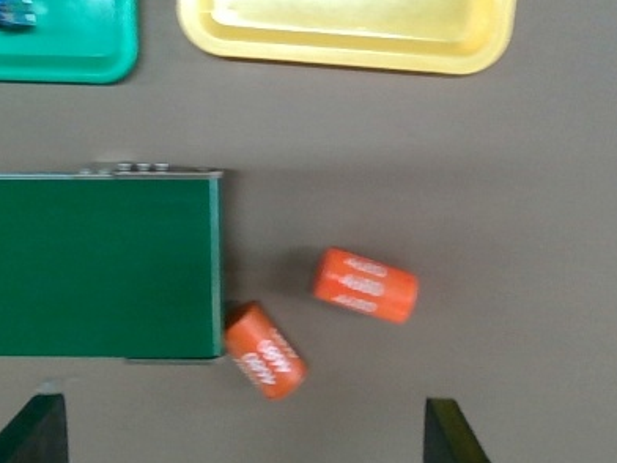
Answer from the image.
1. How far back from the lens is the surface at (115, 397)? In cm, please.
approx. 59.5 cm
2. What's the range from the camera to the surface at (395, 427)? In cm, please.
approx. 61.1 cm
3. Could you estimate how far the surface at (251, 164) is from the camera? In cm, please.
approx. 53.5 cm
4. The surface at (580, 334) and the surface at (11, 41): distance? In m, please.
approx. 0.577 m
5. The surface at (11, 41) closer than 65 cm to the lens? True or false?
true
